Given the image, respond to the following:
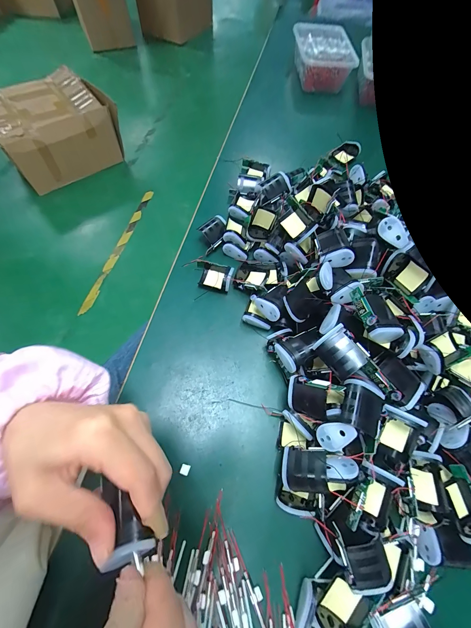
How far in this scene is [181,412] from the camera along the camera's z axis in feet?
0.93

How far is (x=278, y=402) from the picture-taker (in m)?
0.29

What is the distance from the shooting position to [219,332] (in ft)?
1.08

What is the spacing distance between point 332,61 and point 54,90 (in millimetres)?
1569

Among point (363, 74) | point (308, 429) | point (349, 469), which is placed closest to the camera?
point (349, 469)

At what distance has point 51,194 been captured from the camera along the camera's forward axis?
56.16 inches

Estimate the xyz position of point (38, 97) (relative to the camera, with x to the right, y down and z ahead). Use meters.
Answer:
(-0.998, -1.097, 1.334)

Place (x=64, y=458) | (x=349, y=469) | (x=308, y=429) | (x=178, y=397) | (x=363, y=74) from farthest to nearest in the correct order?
(x=363, y=74)
(x=178, y=397)
(x=308, y=429)
(x=349, y=469)
(x=64, y=458)

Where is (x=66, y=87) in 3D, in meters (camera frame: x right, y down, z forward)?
(-0.878, -1.179, 1.368)

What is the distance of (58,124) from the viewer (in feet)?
4.29

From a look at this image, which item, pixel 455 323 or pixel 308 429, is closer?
pixel 308 429

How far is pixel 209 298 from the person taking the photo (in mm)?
343

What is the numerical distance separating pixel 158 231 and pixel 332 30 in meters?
0.93

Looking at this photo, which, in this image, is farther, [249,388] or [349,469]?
[249,388]

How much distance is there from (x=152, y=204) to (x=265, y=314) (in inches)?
50.51

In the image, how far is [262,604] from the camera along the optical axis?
0.726 ft

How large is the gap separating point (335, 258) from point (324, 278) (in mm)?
37

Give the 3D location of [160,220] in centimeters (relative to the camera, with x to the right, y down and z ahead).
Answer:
(-36.8, -45.7, 128.3)

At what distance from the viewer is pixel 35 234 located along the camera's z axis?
4.182 feet

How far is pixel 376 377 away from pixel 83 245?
145.1cm

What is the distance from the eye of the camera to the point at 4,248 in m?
1.27

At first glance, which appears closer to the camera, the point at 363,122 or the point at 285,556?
the point at 285,556

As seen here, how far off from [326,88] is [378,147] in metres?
0.17
